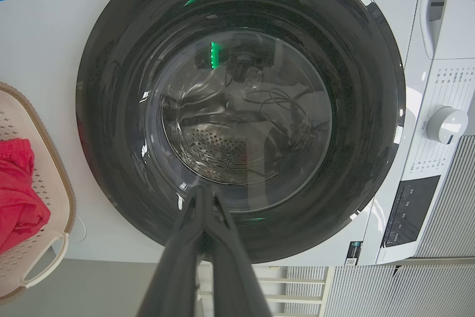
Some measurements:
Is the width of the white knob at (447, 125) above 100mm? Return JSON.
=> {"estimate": false}
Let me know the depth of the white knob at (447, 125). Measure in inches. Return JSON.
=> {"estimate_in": 12.5}
